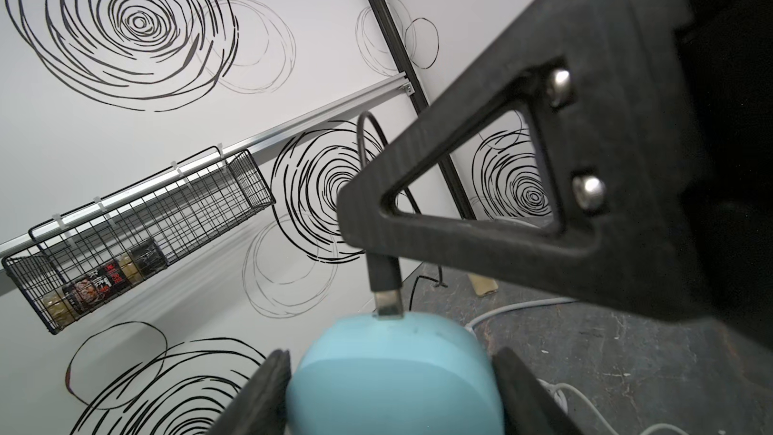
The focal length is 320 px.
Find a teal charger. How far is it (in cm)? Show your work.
Position in the image: (394, 386)
Edge pixels: (288, 384), (495, 384)
Apparent span = 495 - 288 = 207 px
Physical span: about 5.1 cm
Depth = focal length * physical span / apparent span = 320 * 5.1 / 207 = 7.9 cm
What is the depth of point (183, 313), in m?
0.554
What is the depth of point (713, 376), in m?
0.295
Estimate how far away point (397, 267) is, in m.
0.088
